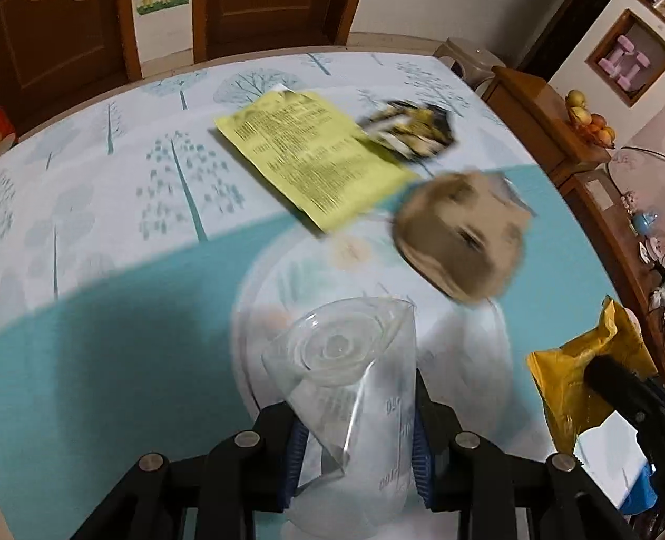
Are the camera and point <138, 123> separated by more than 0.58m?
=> no
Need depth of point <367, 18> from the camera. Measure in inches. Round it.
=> Somewhere near 61in.
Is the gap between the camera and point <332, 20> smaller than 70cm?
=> no
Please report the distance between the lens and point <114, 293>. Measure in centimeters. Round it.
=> Somewhere near 19cm.
